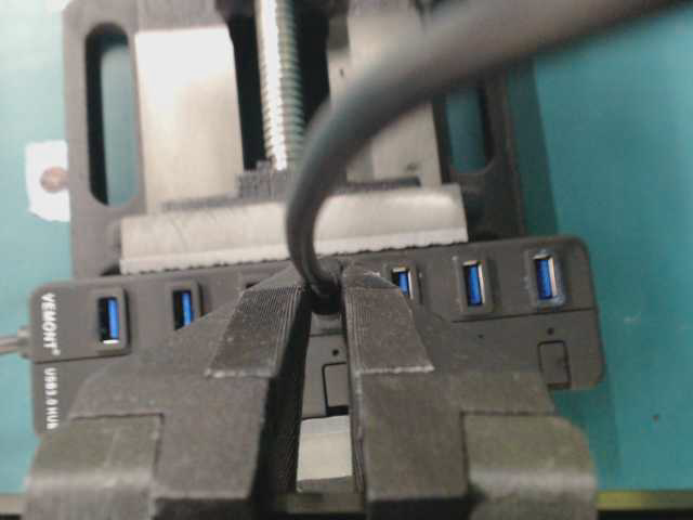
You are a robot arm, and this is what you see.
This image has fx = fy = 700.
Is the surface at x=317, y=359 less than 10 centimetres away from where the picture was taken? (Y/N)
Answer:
N.
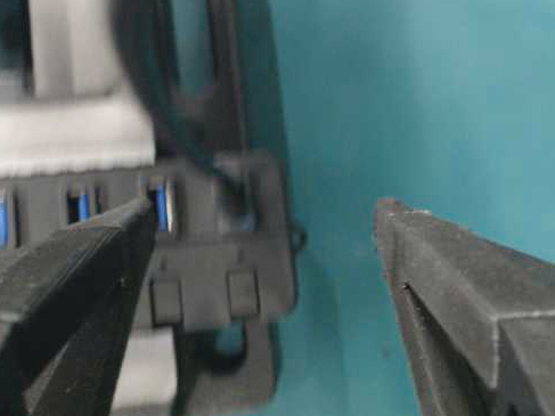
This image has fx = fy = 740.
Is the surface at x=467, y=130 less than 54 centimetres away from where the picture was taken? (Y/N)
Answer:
Y.
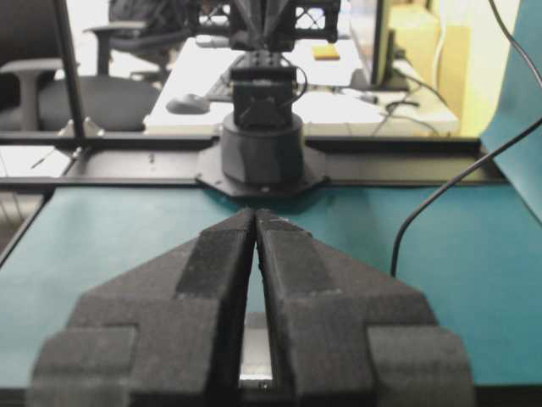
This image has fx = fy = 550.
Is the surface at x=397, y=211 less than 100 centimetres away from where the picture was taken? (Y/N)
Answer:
Y.
